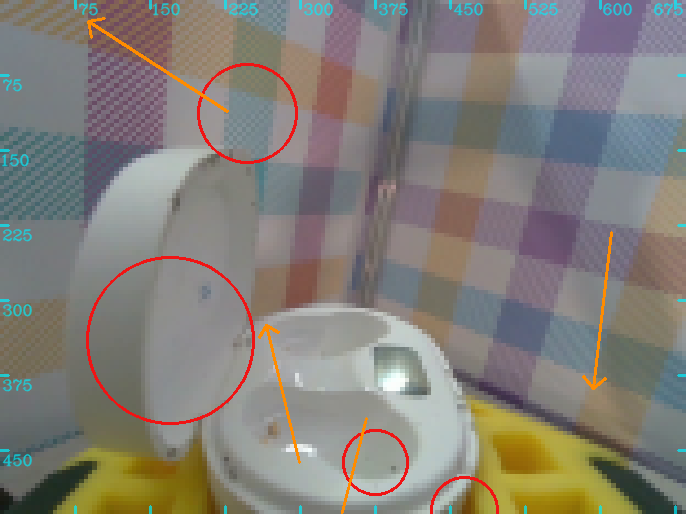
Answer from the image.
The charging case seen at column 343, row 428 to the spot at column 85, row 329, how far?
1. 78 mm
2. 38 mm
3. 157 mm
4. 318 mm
2
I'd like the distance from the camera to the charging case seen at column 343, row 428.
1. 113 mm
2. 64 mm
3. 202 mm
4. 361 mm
2
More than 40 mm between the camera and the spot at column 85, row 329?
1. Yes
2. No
1
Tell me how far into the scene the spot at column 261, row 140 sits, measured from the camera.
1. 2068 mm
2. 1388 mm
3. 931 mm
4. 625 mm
4
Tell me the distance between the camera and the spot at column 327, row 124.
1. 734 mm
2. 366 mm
1
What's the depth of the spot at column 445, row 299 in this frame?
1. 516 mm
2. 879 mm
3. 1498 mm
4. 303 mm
2
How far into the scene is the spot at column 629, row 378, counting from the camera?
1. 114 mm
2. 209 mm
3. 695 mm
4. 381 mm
3
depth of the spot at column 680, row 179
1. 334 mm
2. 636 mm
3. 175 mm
2
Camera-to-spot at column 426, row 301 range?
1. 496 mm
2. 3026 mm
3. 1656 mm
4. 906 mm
4
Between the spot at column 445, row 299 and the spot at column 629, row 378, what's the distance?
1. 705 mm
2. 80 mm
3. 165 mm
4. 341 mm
4
